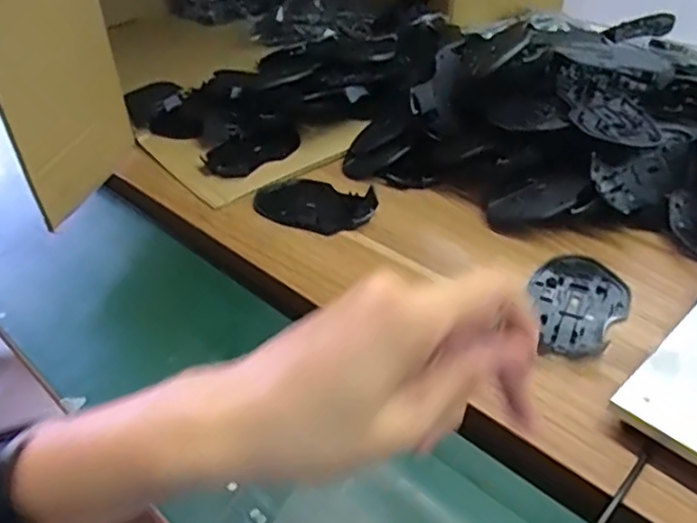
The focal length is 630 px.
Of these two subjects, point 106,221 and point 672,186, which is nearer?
point 672,186

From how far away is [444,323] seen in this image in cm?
24.5

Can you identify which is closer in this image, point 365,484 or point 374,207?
point 365,484

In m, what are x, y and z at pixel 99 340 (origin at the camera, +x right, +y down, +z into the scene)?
(-0.224, 0.071, 0.568)

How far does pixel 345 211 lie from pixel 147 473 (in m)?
0.372

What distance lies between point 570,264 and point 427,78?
229 millimetres

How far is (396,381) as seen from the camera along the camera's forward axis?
0.243m

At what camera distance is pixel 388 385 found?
243 mm

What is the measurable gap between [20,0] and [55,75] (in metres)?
0.081

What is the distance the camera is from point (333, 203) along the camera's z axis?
1.987 ft

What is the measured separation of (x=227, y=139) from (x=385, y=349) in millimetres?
479

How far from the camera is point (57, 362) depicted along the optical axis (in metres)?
0.552

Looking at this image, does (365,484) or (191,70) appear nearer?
(365,484)

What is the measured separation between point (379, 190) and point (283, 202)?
0.093 metres

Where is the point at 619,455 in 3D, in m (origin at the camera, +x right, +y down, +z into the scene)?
(0.167, 0.119, 0.390)

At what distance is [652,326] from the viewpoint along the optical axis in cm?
47.0

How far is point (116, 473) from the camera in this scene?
250mm

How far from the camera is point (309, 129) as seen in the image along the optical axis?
0.693 meters

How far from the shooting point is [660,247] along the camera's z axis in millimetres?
550

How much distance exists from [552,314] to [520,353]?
0.223m

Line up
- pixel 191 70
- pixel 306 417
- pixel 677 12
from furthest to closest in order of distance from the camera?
pixel 191 70, pixel 677 12, pixel 306 417

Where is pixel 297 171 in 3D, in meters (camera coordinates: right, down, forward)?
(-0.053, -0.093, 0.655)

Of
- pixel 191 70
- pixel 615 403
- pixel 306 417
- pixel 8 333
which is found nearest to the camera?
pixel 306 417
